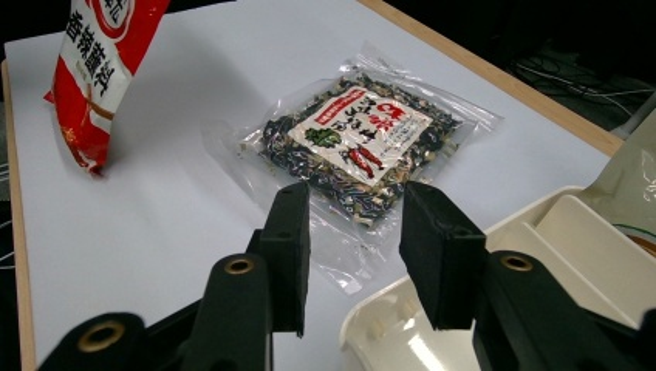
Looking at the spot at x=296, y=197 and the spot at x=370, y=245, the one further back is the spot at x=370, y=245.
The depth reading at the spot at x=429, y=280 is 8.1 cm.
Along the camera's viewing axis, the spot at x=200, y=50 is 45.0 cm out.
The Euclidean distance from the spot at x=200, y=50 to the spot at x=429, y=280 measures 46.4 cm.
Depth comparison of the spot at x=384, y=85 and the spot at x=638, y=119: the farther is the spot at x=638, y=119.
